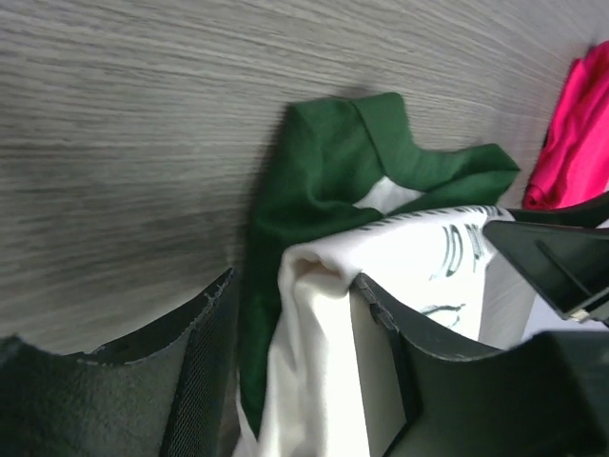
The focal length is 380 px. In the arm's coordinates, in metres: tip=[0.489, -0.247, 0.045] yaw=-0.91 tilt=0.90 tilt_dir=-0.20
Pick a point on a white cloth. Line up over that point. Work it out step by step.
White cloth: at (430, 257)
Spot straight below the gripper: (297, 276)
Gap right in the image ~ 0.077 m
Gap up in the image ~ -0.010 m, after correcting for the viewing angle (in raw pixels, the point is above the landing spot)
Image right, in the arm's axes = (cos(yaw), sin(yaw)) = (cos(-0.91), sin(-0.91)) = (0.614, -0.790)
Image up, in the arm's axes = (-sin(yaw), cos(yaw)) = (0.790, 0.614)
Move = gap right * image right + gap up * image up = 0.077 * (0.614, -0.790) + (-0.010) * (0.790, 0.614) = (0.039, -0.067) m
Goal = tip + move = (0.489, -0.247) + (0.039, -0.067) = (0.528, -0.314) m
Length of the move = sqrt(0.039**2 + (-0.067)**2) = 0.078 m
Lined up already (within 0.02 m)? 0.078 >= 0.02, so no
